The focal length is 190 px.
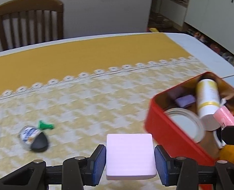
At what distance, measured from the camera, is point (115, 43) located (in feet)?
1.754

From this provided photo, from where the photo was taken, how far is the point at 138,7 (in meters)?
1.284

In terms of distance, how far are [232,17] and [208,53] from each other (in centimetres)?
175.7

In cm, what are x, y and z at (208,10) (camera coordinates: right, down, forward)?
(115.7, -110.2, 205.5)

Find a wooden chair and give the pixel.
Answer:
(29,22)

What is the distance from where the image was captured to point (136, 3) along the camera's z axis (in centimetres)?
125.5

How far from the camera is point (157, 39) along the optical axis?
0.590 m

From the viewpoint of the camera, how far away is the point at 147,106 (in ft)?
1.177

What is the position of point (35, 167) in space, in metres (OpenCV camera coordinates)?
(-0.044, 0.038, 0.088)

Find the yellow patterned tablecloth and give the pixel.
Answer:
[81,107]

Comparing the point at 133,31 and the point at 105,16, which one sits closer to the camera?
the point at 105,16

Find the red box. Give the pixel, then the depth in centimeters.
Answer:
(165, 135), 27.1 centimeters

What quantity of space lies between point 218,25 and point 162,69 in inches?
81.30

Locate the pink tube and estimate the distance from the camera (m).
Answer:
(226,116), 0.163 m

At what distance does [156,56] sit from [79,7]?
83.9 centimetres

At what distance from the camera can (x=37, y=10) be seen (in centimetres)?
93.2

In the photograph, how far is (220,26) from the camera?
196.6cm

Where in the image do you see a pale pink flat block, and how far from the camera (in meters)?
[130,157], 0.148 meters

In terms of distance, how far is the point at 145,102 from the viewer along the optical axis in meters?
0.366

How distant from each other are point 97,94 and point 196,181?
12.25 inches

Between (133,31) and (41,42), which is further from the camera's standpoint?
(133,31)

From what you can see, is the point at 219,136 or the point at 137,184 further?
the point at 219,136
